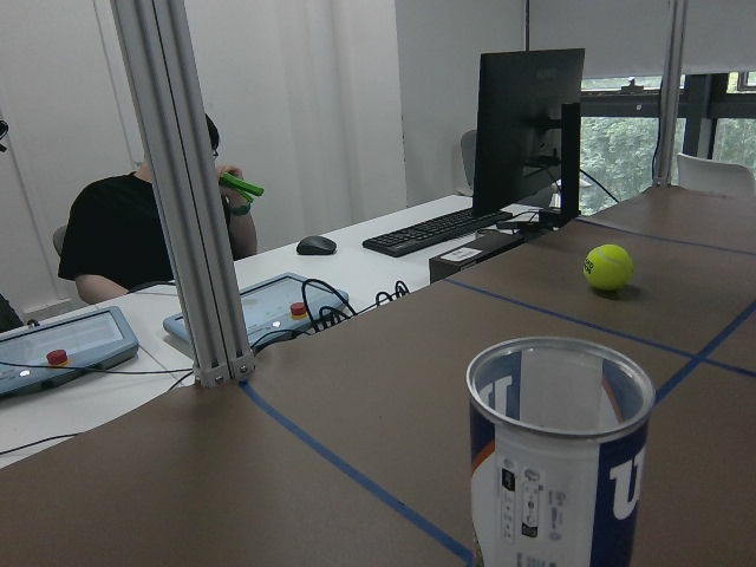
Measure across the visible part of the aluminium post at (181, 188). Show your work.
True span ≈ 6.6 cm
Edges: (155, 195), (218, 180)
Span in the image = √((218 - 155)² + (195 - 180)²) = 65 px
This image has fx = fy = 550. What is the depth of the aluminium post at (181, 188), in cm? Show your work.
Distance from the camera = focal length · true span / span in the image = 550 · 6.6 / 65 = 55.8 cm
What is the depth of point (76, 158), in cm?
222.1
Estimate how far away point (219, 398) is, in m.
0.625
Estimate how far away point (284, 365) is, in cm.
68.7
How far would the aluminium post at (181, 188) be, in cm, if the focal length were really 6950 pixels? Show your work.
Distance from the camera = focal length · true span / span in the image = 6950 · 6.6 / 65 = 705.7 cm
